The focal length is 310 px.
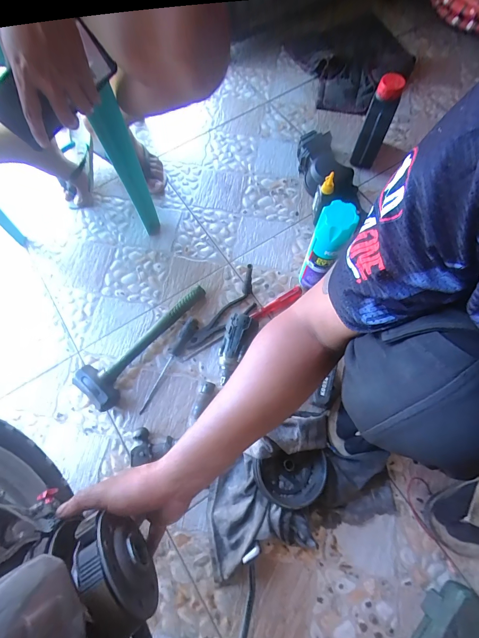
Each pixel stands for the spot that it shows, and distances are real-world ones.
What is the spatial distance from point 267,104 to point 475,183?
3.196 feet

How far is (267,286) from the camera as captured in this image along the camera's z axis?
742mm

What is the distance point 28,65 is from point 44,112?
0.055 m

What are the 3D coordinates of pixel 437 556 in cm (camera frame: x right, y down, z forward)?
(35.3, 42.3, 56.1)

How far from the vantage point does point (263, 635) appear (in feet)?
1.733

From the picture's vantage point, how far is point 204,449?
33.9cm

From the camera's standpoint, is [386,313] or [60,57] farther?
[60,57]

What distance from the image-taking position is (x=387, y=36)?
953 millimetres

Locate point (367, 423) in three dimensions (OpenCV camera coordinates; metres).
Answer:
(0.108, 0.088, 0.265)

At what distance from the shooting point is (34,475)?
507mm

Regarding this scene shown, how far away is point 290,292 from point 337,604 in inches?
22.80

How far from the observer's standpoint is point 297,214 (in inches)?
31.90

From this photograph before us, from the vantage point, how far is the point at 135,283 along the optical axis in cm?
76.5

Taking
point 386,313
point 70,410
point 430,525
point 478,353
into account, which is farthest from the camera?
point 70,410

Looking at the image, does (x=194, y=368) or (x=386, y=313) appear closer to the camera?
(x=386, y=313)

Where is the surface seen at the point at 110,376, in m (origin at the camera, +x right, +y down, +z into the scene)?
(-0.270, 0.121, 0.659)

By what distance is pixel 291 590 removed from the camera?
548 millimetres

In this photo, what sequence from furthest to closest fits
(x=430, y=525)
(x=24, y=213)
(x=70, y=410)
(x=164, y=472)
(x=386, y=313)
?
1. (x=24, y=213)
2. (x=70, y=410)
3. (x=430, y=525)
4. (x=164, y=472)
5. (x=386, y=313)

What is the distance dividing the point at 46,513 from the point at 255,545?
1.090 ft

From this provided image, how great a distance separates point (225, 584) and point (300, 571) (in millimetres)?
133

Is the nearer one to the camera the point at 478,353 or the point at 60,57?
the point at 478,353

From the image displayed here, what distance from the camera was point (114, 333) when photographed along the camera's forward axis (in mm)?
713

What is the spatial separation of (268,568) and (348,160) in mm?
991
